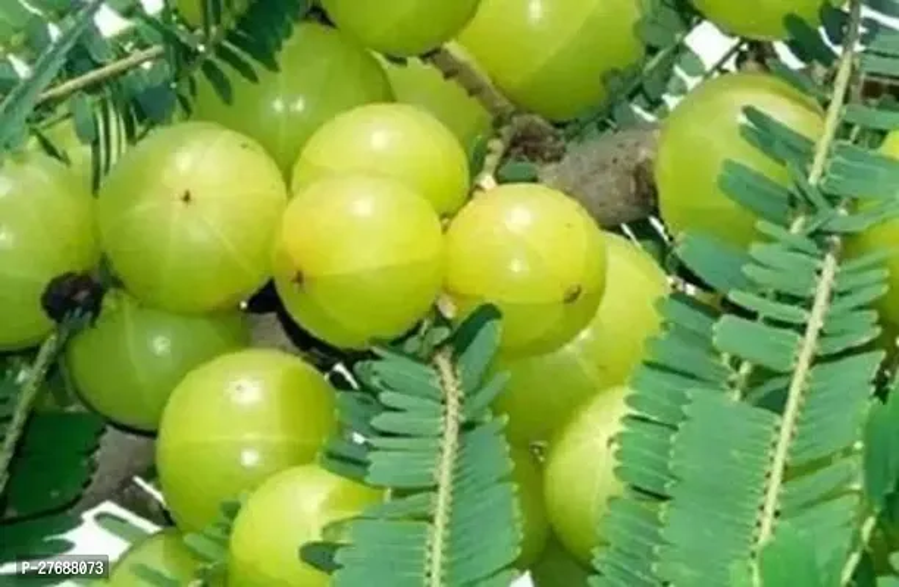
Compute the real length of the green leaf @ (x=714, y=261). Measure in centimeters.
1.2 cm
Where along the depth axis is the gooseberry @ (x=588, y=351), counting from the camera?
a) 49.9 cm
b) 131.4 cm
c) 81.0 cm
a) 49.9 cm
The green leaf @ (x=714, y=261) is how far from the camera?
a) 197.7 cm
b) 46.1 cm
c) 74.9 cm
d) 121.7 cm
b) 46.1 cm
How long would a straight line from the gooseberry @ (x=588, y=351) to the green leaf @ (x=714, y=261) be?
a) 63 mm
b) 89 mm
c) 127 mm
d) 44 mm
d) 44 mm
